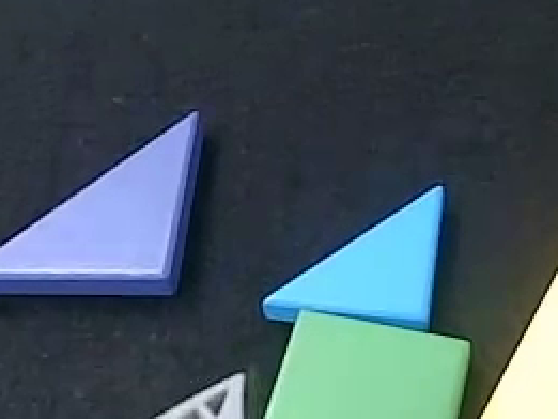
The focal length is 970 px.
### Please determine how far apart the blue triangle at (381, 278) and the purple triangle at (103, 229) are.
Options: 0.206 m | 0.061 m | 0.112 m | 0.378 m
0.061 m

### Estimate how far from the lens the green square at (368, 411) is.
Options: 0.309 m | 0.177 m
0.177 m

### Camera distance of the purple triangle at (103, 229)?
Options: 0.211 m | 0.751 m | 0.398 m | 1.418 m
0.211 m

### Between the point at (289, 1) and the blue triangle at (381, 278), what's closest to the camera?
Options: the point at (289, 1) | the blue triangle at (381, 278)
the blue triangle at (381, 278)

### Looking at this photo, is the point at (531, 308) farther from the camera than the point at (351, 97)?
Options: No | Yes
No

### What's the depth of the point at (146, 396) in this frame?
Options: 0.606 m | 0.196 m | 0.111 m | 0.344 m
0.196 m

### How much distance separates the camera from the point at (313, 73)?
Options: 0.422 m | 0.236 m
0.236 m

